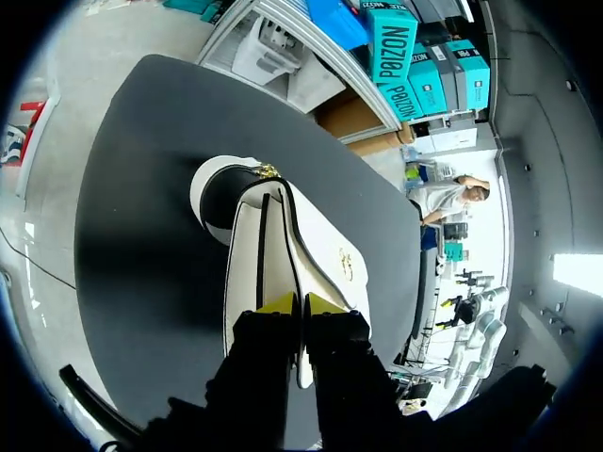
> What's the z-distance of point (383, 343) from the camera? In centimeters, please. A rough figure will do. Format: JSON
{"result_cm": 51}
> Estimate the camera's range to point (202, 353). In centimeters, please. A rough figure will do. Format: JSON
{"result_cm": 14}
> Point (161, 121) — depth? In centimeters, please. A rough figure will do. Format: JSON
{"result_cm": 13}
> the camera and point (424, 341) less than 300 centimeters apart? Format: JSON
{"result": false}
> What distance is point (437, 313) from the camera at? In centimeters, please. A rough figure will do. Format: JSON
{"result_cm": 380}
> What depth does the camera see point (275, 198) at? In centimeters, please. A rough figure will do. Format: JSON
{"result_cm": 13}
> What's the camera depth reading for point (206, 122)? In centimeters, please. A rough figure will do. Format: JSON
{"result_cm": 17}
